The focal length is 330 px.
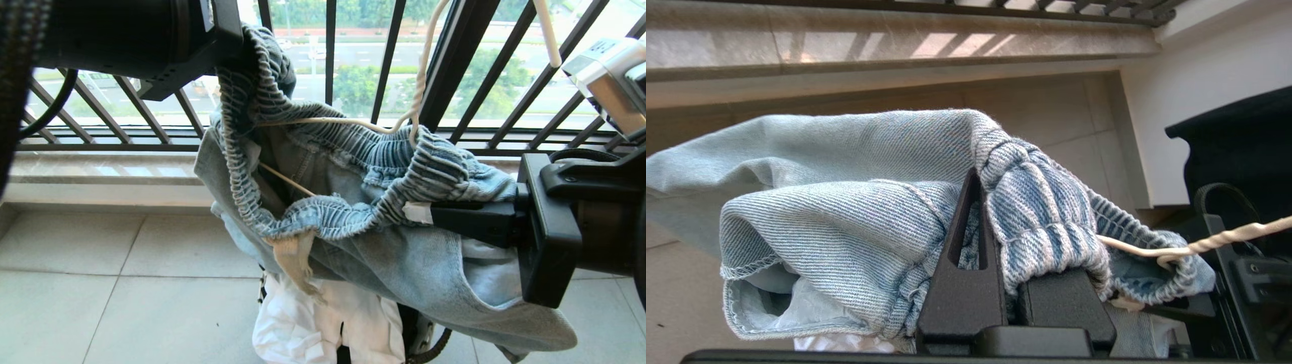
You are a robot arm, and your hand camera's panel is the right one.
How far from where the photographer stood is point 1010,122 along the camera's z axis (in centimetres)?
132.5

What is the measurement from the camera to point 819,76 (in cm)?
69.2
